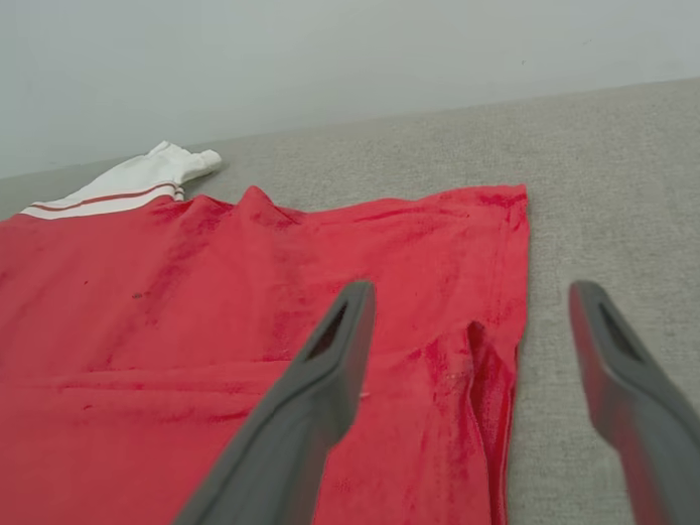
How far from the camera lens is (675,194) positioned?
24.2cm

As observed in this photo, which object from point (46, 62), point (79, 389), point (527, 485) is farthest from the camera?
point (46, 62)

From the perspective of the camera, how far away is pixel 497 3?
49.2cm

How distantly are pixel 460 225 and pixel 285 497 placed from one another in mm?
226

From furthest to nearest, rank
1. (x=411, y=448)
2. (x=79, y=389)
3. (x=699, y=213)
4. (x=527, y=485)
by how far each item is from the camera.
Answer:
(x=79, y=389) → (x=699, y=213) → (x=411, y=448) → (x=527, y=485)

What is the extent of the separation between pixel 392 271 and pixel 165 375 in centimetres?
12.1

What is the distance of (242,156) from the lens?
453 millimetres

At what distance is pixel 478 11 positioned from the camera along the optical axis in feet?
1.65

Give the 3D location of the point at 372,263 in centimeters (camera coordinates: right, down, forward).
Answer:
(1.3, 0.0, 27.7)

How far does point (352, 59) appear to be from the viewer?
57.6cm

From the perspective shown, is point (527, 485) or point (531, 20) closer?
point (527, 485)

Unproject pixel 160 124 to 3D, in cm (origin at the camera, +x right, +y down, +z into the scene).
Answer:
(-23.9, -17.9, 71.0)

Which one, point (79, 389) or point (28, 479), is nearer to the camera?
point (28, 479)

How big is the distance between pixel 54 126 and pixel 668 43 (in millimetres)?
785

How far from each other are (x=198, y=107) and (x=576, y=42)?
1.521 feet

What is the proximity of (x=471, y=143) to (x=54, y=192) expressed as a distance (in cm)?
38.9

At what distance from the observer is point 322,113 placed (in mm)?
632

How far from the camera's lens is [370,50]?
564 mm

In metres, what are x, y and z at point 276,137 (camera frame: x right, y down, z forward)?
(-0.064, -0.113, 0.473)

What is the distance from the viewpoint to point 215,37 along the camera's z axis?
23.84 inches

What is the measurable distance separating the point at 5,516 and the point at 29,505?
0.44 inches

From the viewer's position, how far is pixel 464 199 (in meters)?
0.29

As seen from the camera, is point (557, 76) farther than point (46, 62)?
No
